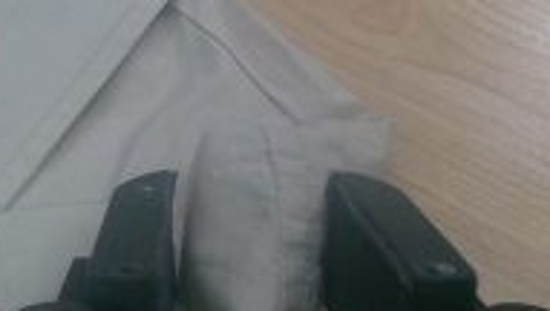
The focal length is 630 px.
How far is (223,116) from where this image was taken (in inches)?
4.32

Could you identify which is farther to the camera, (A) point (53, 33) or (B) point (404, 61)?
(B) point (404, 61)

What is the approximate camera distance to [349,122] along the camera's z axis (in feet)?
0.360

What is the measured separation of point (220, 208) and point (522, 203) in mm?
69

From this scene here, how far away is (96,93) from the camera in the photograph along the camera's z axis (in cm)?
11.2

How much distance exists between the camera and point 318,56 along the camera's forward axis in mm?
149

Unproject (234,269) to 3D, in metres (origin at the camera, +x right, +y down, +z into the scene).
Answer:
(-0.006, 0.017, 0.092)

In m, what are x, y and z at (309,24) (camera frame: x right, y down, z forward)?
(0.008, -0.031, 0.154)

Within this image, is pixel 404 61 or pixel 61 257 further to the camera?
pixel 404 61

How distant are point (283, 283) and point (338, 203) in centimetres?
1.4

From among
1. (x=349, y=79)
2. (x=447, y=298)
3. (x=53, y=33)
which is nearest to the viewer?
(x=447, y=298)

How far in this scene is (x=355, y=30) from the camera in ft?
0.506

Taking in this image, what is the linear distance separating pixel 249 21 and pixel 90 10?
3.2cm

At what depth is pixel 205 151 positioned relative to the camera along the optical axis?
104 mm

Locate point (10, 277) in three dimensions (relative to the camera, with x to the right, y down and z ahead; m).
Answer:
(-0.041, 0.019, 0.091)

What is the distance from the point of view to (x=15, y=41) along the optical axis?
0.384ft

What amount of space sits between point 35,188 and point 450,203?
0.082 m

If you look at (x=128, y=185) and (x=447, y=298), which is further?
(x=128, y=185)

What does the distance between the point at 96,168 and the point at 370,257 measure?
50mm

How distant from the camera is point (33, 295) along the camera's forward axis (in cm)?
9.1

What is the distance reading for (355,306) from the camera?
0.276ft

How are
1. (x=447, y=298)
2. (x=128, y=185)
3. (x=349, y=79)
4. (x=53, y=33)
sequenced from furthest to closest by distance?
(x=349, y=79) > (x=53, y=33) > (x=128, y=185) > (x=447, y=298)
